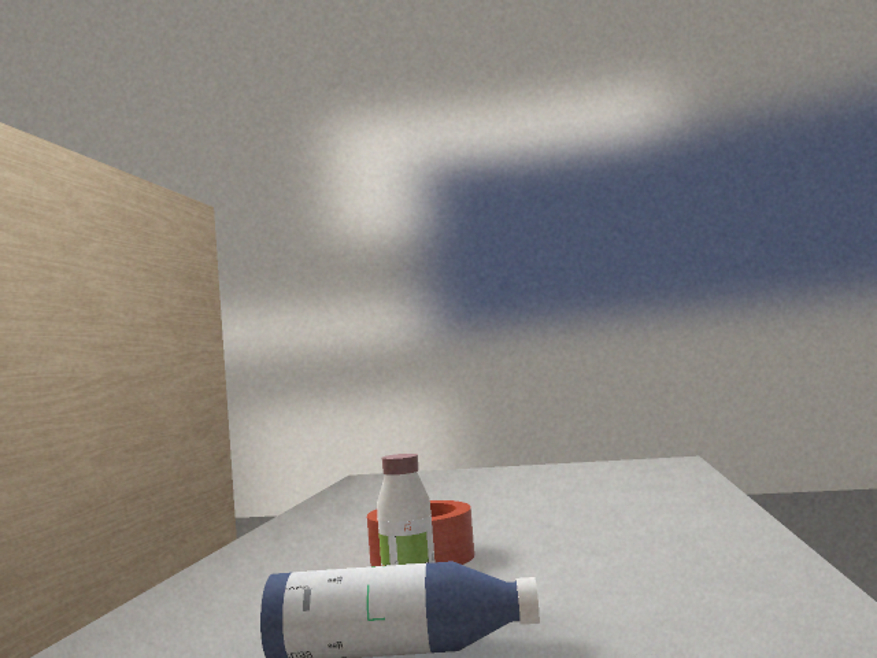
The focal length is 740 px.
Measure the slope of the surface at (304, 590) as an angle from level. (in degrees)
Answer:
38°
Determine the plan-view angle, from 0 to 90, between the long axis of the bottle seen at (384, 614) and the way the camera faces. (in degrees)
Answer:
88°
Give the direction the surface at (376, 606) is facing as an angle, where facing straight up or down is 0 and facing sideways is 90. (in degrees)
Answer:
67°
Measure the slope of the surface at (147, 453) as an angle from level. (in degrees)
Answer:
90°
